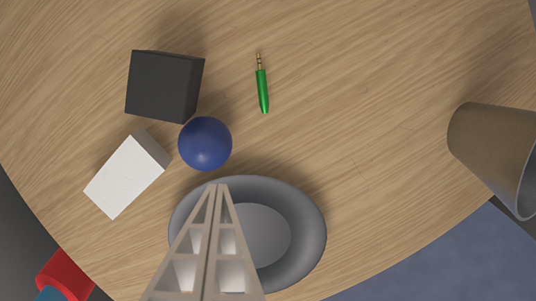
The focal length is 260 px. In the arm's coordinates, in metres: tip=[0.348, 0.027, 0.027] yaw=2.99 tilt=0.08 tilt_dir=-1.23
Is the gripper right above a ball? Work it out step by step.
Ball: at (204, 143)
Going straight down, the gripper lands at: (234, 123)
Error right in the picture ≈ -0.019 m
Error up in the picture ≈ -0.003 m
Picture right, in the arm's axes = (cos(yaw), sin(yaw)) = (cos(2.99), sin(2.99)) = (-0.989, 0.151)
Picture up, in the arm's axes = (-sin(yaw), cos(yaw)) = (-0.151, -0.989)
Move = error right * picture right + error up * picture up = -0.019 * (-0.989, 0.151) + (-0.003) * (-0.151, -0.989) = (0.019, 0.000) m
New position = tip + move = (0.348, 0.027) + (0.019, 0.000) = (0.367, 0.027) m
Length of the move = sqrt(0.019^2 + 0.000^2) = 0.019 m
Lined up (within 0.02 m)? 0.019 < 0.02, so yes
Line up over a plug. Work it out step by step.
Plug: at (262, 86)
Going straight down, the gripper lands at: (234, 123)
Error right in the picture ≈ 0.023 m
Error up in the picture ≈ 0.032 m
Picture right, in the arm's axes = (cos(yaw), sin(yaw)) = (cos(2.99), sin(2.99)) = (-0.989, 0.151)
Picture up, in the arm's axes = (-sin(yaw), cos(yaw)) = (-0.151, -0.989)
Move = error right * picture right + error up * picture up = 0.023 * (-0.989, 0.151) + 0.032 * (-0.151, -0.989) = (-0.028, -0.028) m
New position = tip + move = (0.348, 0.027) + (-0.028, -0.028) = (0.320, -0.001) m
Length of the move = sqrt((-0.028)^2 + (-0.028)^2) = 0.040 m
Already lined up (within 0.02 m)? 0.040 >= 0.02, so no
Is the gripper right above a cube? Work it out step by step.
Cube: at (163, 85)
Going straight down, the gripper lands at: (234, 123)
Error right in the picture ≈ -0.042 m
Error up in the picture ≈ 0.039 m
Picture right, in the arm's axes = (cos(yaw), sin(yaw)) = (cos(2.99), sin(2.99)) = (-0.989, 0.151)
Picture up, in the arm's axes = (-sin(yaw), cos(yaw)) = (-0.151, -0.989)
Move = error right * picture right + error up * picture up = -0.042 * (-0.989, 0.151) + 0.039 * (-0.151, -0.989) = (0.036, -0.045) m
New position = tip + move = (0.348, 0.027) + (0.036, -0.045) = (0.384, -0.018) m
Length of the move = sqrt(0.036^2 + (-0.045)^2) = 0.058 m
Lined up (within 0.02 m)? 0.058 >= 0.02, so no
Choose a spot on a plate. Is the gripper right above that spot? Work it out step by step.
Plate: at (268, 227)
Going straight down, the gripper lands at: (234, 123)
Error right in the picture ≈ 0.030 m
Error up in the picture ≈ -0.102 m
Picture right, in the arm's axes = (cos(yaw), sin(yaw)) = (cos(2.99), sin(2.99)) = (-0.989, 0.151)
Picture up, in the arm's axes = (-sin(yaw), cos(yaw)) = (-0.151, -0.989)
Move = error right * picture right + error up * picture up = 0.030 * (-0.989, 0.151) + (-0.102) * (-0.151, -0.989) = (-0.014, 0.105) m
New position = tip + move = (0.348, 0.027) + (-0.014, 0.105) = (0.334, 0.132) m
Length of the move = sqrt((-0.014)^2 + 0.105^2) = 0.106 m
Lined up (within 0.02 m)? 0.106 >= 0.02, so no
